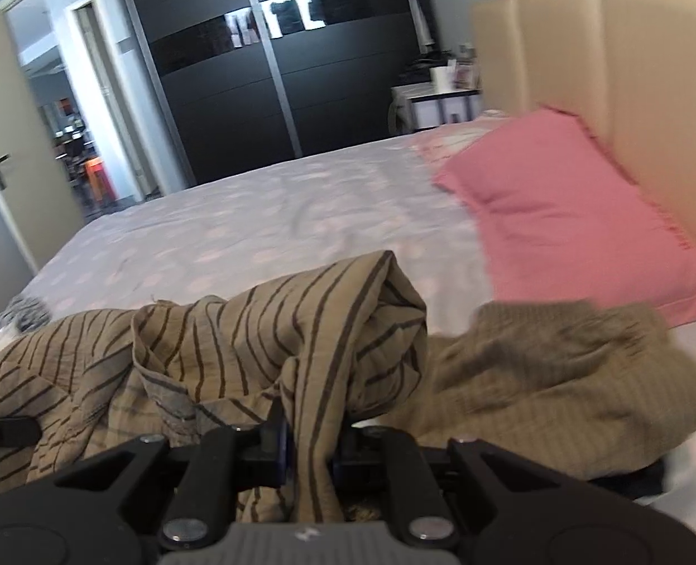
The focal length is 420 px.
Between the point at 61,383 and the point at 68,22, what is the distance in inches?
171.39

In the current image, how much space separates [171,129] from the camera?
8.254 feet

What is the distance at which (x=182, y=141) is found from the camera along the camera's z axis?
8.460 feet

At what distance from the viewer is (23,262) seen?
200.1 cm

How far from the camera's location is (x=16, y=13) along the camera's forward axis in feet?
7.841

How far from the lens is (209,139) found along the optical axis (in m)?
2.585

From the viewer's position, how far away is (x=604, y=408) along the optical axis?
289 millimetres

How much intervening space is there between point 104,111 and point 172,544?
4.342 m

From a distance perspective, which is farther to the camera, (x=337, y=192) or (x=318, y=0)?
(x=318, y=0)

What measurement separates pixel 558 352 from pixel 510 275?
1.321 ft

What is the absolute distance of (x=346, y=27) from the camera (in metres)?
2.242

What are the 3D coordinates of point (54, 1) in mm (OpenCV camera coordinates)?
(-2703, -2801, 2592)

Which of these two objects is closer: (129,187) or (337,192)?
(337,192)

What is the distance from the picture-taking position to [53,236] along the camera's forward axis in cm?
229.2

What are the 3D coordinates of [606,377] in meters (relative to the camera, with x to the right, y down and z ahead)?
(0.231, 0.079, 0.313)

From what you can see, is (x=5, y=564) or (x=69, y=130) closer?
(x=5, y=564)

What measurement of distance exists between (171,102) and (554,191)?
98.46 inches
